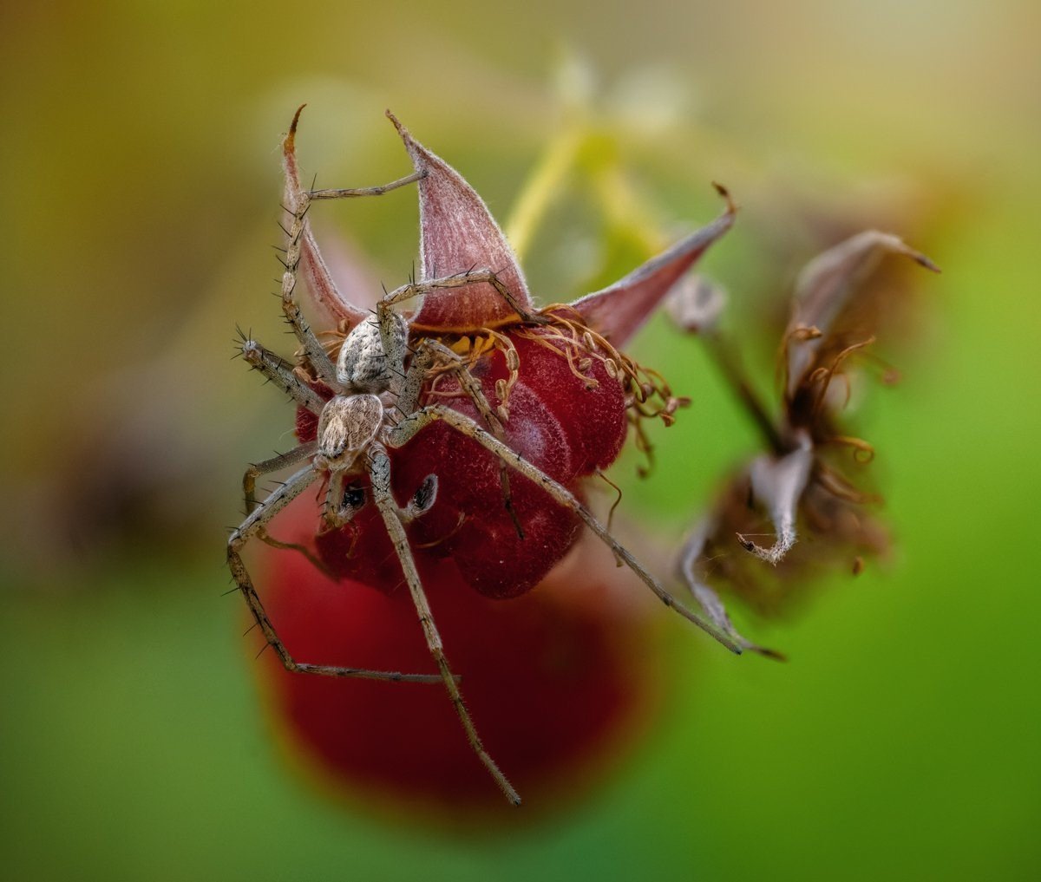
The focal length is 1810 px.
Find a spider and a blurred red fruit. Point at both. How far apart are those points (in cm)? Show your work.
Spider: at (378, 432), depth ≈ 6.3 cm
Blurred red fruit: at (504, 662), depth ≈ 7.2 cm
Difference in the image plane ≈ 1.0 cm
Depth difference = 7.2 − 6.3 = 0.9 cm
Distance = √(difference in the image plane² + depth difference²) = √(1.0² + 0.9²) = 1.3 cm
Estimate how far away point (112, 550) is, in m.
0.099
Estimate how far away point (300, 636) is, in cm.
7.2
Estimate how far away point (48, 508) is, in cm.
9.8
